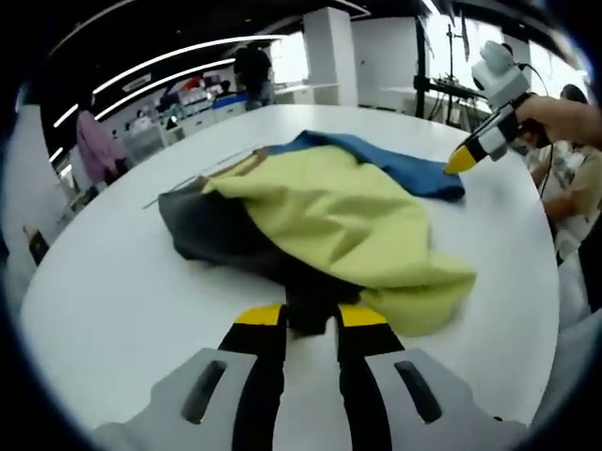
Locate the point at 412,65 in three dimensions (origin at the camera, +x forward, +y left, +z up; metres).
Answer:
(2.843, -2.193, 3.311)

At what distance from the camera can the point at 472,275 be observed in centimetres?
9.9

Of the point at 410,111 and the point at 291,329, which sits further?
the point at 410,111

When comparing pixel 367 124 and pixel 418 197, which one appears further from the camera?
pixel 367 124

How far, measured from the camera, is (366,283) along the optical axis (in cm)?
10.7

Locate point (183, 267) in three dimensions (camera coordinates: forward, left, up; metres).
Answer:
(0.167, 0.126, -0.047)

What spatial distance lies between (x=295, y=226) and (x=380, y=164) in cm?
16.3

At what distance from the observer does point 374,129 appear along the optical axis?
415mm

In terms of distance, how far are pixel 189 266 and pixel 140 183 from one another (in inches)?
17.85

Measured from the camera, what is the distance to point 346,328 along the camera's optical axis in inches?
3.36

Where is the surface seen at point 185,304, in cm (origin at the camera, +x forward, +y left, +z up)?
(13.5, 10.5, -7.2)

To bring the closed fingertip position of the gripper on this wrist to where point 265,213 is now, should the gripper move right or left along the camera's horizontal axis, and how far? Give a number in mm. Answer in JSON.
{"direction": "left", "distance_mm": 29}

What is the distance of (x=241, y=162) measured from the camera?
33.5 cm

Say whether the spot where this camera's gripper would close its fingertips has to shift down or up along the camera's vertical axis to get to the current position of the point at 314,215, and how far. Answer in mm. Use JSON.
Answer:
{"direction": "up", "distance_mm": 53}

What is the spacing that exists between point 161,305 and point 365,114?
2.139 feet

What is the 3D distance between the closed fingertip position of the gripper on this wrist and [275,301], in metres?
0.03

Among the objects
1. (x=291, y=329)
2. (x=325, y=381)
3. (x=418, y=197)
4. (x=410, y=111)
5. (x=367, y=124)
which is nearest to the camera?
(x=325, y=381)

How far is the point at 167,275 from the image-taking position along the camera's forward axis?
16.0cm

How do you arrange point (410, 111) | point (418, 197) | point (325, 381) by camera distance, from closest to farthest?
point (325, 381)
point (418, 197)
point (410, 111)

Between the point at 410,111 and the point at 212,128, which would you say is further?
the point at 410,111

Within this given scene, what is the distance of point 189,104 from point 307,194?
618.3cm

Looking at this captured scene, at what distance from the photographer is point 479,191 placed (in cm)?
19.9

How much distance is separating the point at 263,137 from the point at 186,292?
409 mm

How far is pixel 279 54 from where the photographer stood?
3893mm

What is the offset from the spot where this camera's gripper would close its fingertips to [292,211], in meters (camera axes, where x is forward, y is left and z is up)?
(0.005, 0.009, 0.056)

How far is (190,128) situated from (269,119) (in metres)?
1.72

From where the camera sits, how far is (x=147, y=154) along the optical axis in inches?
56.65
